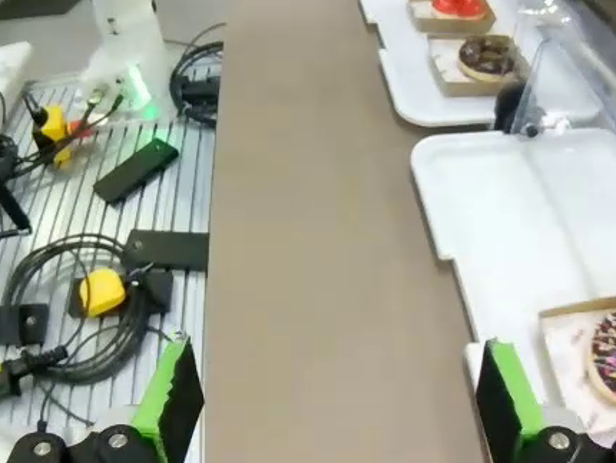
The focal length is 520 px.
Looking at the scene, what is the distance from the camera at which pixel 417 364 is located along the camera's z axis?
46.6 centimetres

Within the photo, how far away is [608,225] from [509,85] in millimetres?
217

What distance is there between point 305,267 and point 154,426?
446 mm

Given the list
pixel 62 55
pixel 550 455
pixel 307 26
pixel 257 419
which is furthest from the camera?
pixel 62 55

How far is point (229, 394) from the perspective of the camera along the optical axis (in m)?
0.458

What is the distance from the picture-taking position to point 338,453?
0.419 m

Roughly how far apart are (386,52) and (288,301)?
0.435 meters

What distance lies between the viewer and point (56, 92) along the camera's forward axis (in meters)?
1.015

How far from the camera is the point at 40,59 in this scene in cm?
249.5

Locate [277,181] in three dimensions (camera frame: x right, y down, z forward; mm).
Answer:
(-37, -60, 623)

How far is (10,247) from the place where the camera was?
0.761 metres

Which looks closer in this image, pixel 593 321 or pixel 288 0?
pixel 593 321

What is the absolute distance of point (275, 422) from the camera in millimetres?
440

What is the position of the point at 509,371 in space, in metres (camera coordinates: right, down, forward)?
(0.046, 0.033, 0.112)

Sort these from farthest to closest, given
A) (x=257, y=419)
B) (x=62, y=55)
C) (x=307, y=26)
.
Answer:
(x=62, y=55)
(x=307, y=26)
(x=257, y=419)

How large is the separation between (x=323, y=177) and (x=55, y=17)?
3.035 meters

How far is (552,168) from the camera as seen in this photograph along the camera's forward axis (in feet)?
1.992

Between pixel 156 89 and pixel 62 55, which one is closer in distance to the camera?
pixel 156 89

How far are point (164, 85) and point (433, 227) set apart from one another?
651 mm

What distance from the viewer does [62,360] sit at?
628 mm

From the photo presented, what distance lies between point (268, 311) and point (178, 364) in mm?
392

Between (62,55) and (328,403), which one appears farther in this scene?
(62,55)

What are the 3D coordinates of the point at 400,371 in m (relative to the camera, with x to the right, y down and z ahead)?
(0.084, 0.130, 0.463)
